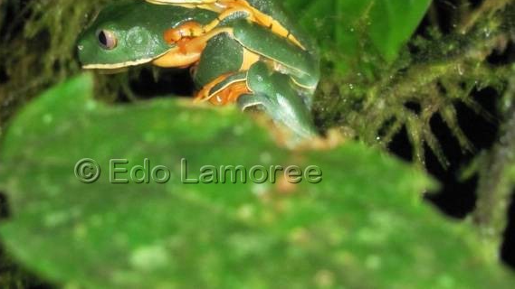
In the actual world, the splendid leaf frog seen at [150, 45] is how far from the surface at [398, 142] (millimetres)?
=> around 98 mm
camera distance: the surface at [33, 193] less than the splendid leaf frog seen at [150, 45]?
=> yes
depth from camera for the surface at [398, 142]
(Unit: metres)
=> around 0.422 m
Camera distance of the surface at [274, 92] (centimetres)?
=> around 35.7 cm
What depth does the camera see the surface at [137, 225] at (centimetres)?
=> around 23.5 cm
